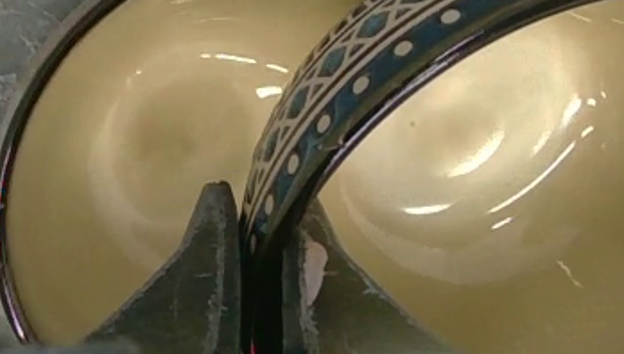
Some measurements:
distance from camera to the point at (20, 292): 17.4 cm
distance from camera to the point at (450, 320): 17.5 cm
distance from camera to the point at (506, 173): 17.6 cm
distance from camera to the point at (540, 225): 17.7 cm
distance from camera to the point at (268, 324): 10.6 cm
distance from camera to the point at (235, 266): 10.3 cm
